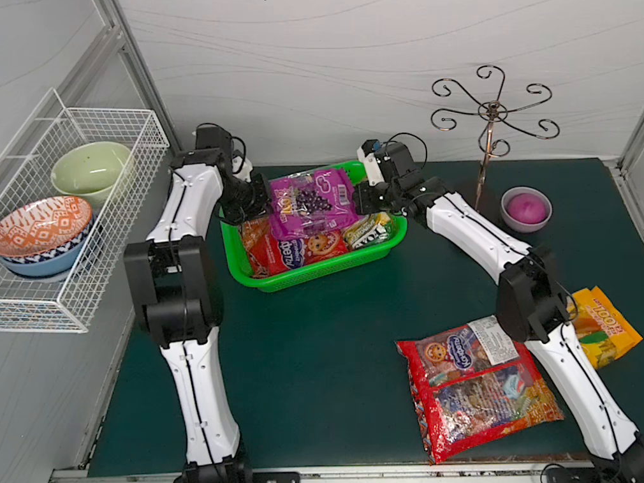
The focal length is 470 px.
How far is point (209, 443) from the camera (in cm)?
63.5
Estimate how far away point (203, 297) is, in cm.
57.9
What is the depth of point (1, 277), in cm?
64.3
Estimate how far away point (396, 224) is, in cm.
101.7
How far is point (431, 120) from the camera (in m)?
0.850
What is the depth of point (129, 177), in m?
0.703
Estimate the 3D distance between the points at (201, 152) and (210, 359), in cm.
32.5
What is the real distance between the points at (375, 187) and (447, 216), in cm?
22.3
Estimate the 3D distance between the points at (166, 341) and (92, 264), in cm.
14.9
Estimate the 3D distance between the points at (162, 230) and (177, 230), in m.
0.019
